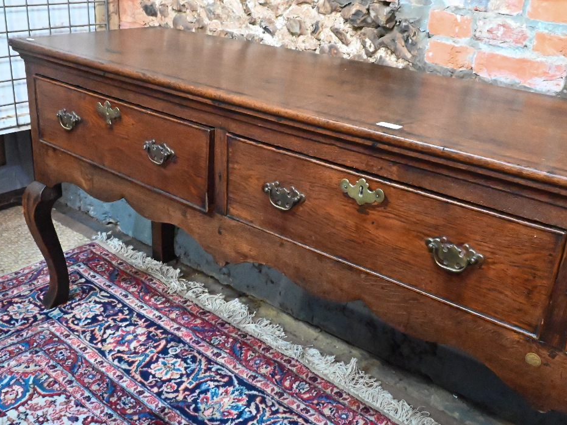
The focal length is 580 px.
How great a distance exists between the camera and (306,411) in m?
1.57

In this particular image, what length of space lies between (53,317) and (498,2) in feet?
5.22

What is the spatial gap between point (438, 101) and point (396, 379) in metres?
0.90

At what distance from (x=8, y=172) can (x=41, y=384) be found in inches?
51.6

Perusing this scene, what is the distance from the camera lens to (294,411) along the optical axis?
5.13ft

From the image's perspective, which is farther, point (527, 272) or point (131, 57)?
point (131, 57)

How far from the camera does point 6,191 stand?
260cm

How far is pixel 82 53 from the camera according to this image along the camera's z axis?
1.43m

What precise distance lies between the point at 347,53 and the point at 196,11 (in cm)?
63

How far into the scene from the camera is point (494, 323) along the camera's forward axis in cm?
97

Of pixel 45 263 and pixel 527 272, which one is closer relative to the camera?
pixel 527 272

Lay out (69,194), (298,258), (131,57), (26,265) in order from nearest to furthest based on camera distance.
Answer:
1. (298,258)
2. (131,57)
3. (26,265)
4. (69,194)

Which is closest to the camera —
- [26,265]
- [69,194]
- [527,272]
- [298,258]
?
[527,272]

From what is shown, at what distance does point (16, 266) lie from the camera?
85.2 inches

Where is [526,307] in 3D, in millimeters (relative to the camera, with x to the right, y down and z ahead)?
(383, 149, 924)

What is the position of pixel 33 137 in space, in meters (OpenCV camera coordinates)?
(-0.71, -0.21, 1.66)

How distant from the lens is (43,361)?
168 cm

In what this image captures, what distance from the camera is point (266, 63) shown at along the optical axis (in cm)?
151

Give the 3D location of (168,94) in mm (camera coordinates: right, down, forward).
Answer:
(-249, -255, 1257)

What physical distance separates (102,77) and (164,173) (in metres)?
0.28

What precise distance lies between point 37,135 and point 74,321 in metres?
0.61

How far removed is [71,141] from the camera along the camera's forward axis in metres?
1.54

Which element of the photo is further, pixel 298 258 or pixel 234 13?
pixel 234 13
